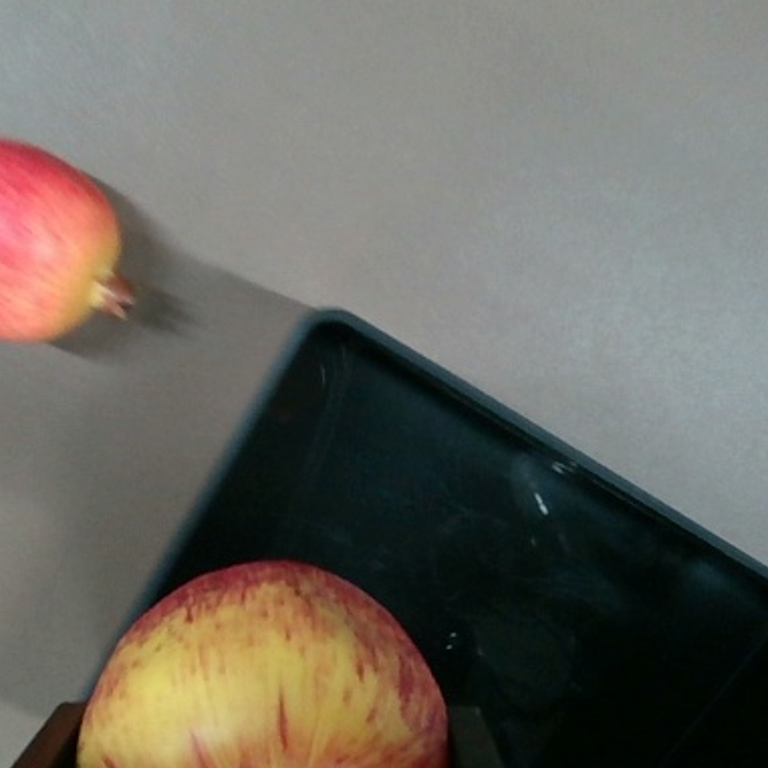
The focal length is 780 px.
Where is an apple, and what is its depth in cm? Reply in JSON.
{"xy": [263, 740], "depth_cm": 12.4}
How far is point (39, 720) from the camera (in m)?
0.411
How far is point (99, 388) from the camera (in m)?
0.362
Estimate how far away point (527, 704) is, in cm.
41.8
